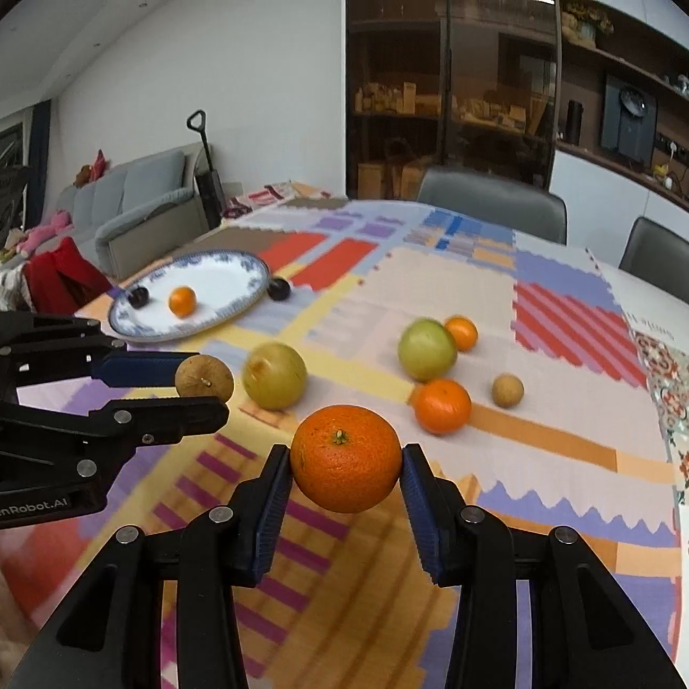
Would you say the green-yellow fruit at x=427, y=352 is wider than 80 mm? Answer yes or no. no
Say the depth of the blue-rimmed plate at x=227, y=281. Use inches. Around 16 in.
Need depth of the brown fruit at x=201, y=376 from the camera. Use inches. Looks like 5 in.
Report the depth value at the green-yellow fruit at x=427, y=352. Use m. Roughly 0.24 m from the viewpoint.
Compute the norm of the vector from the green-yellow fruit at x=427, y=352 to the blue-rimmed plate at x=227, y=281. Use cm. Roughly 29 cm.
